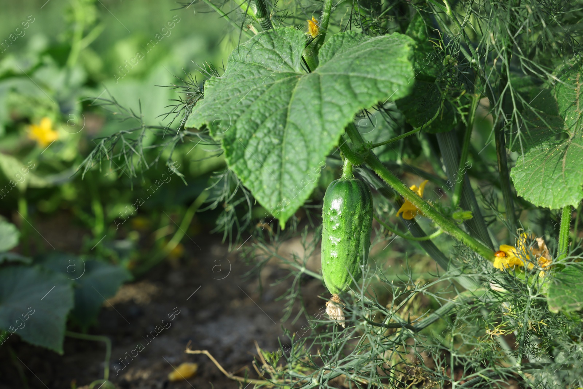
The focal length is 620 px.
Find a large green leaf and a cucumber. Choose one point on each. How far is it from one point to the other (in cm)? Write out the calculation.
Large green leaf: at (297, 107), depth ≈ 39.7 cm
Cucumber: at (345, 231), depth ≈ 47.1 cm
Gap in the image plane ≈ 9.3 cm
Depth gap = 47.1 - 39.7 = 7.4 cm
Straight-line distance = √(gap in the image plane² + depth gap²) = √(9.3² + 7.4²) = 11.9 cm
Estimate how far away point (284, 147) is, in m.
0.387
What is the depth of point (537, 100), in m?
0.500
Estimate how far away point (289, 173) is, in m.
0.379
